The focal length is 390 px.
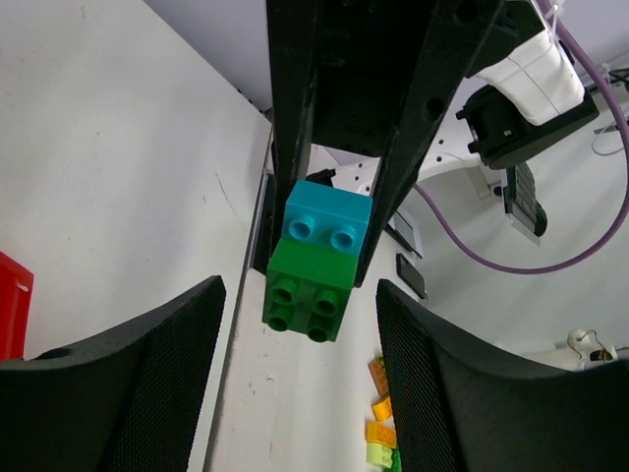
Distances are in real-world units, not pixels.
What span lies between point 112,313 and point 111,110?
0.26 m

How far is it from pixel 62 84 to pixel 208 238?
24.9 centimetres

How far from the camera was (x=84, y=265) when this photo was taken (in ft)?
1.28

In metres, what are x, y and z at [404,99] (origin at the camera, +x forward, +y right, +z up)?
(0.147, 0.035, 0.053)

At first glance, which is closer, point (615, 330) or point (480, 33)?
point (480, 33)

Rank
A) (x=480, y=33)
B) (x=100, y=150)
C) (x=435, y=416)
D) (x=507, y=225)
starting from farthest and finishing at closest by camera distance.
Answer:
(x=507, y=225) → (x=100, y=150) → (x=480, y=33) → (x=435, y=416)

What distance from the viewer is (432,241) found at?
1.41 meters

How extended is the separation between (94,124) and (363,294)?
587 mm

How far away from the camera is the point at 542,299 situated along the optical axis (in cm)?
160.5

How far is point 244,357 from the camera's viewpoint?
1.669 ft

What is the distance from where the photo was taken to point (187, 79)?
614 millimetres

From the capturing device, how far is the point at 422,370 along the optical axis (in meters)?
0.09

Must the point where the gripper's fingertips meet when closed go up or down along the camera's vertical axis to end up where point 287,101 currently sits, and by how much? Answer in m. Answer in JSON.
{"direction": "up", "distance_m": 0.071}

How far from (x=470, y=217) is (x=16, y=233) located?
3.954 feet

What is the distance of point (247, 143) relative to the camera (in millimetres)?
684

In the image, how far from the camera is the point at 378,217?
6.22 inches

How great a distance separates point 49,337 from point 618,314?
1975 millimetres

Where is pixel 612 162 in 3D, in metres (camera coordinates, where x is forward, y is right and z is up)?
(1.030, 0.811, 0.205)

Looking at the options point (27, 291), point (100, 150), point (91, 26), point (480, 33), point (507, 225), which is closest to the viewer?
point (480, 33)

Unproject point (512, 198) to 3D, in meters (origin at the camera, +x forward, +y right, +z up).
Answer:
(0.710, 0.370, 0.075)

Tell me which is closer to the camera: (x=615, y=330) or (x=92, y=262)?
(x=92, y=262)

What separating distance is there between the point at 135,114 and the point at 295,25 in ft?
1.47

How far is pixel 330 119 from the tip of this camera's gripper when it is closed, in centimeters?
8.8

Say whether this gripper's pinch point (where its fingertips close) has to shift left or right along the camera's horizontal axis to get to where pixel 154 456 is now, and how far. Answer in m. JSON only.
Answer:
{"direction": "left", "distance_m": 0.030}

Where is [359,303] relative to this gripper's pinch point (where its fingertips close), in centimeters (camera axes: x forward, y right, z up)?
(66.0, 10.3, -11.9)

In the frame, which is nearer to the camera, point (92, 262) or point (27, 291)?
point (27, 291)

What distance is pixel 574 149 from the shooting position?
3.341 ft
